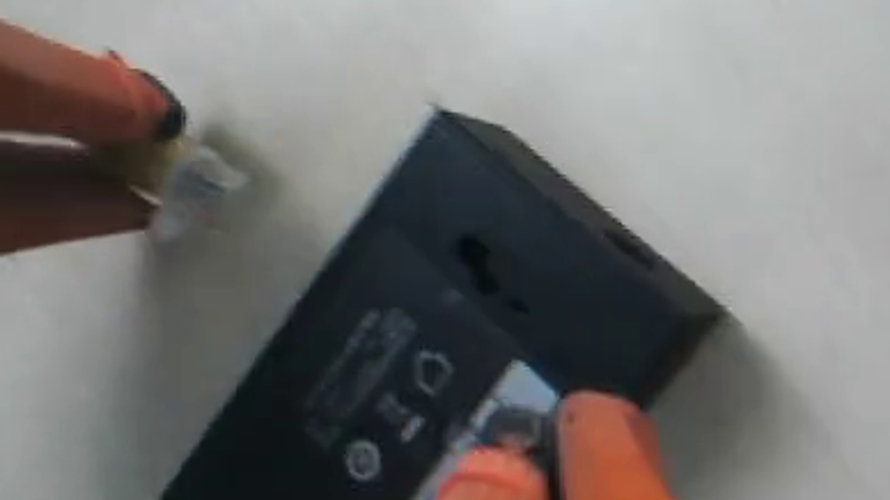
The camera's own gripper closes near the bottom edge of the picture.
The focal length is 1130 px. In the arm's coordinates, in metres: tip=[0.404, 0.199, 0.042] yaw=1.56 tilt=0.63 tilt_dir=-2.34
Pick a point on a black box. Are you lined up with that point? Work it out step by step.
Black box: at (482, 290)
Going straight down, the gripper lands at: (725, 419)
Offset right in the picture ≈ -0.024 m
Offset up in the picture ≈ 0.019 m
Picture right, in the arm's axes = (cos(yaw), sin(yaw)) = (cos(1.56), sin(1.56)) = (0.011, 1.000)
Picture up, in the arm's axes = (-sin(yaw), cos(yaw)) = (-1.000, 0.011)
Move = offset right * picture right + offset up * picture up = -0.024 * (0.011, 1.000) + 0.019 * (-1.000, 0.011) = (-0.019, -0.024) m
Target = tip + move = (0.404, 0.199) + (-0.019, -0.024) = (0.385, 0.175) m
Distance to move = sqrt((-0.019)^2 + (-0.024)^2) = 0.031 m
Lined up (within 0.02 m)? 0.031 >= 0.02, so no
